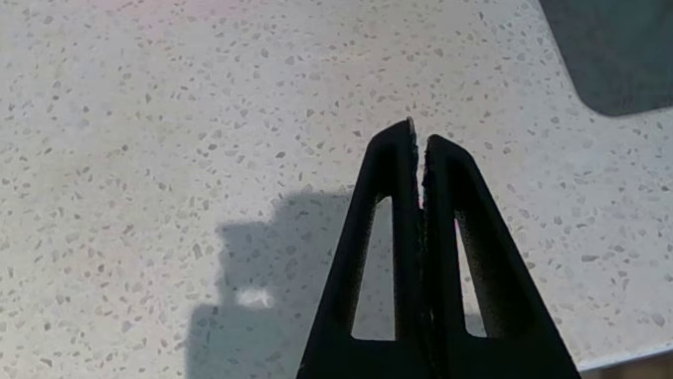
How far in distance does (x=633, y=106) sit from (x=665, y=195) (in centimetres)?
4.6

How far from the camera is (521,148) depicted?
0.930 feet

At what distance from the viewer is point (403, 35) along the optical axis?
30.6cm

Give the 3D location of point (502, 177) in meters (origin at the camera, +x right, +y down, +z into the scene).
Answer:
(0.072, -0.005, 0.279)

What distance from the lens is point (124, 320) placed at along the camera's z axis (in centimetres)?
25.7

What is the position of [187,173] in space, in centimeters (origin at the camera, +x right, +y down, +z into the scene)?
(-6.4, -0.7, 27.9)

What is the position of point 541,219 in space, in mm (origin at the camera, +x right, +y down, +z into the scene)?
(87, 13, 272)

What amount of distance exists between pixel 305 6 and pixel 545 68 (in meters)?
0.12

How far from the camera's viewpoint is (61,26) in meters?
0.31

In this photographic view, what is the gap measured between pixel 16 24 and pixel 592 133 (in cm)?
27.3

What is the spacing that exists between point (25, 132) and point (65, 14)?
0.06 m

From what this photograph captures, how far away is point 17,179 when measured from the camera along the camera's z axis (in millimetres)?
279

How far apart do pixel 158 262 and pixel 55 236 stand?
0.148 ft

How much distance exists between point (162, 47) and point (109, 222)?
0.09 metres

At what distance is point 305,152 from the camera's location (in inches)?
11.12

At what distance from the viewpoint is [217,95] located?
0.29 metres

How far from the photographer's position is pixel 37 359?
252mm

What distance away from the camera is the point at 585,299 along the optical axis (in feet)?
0.85
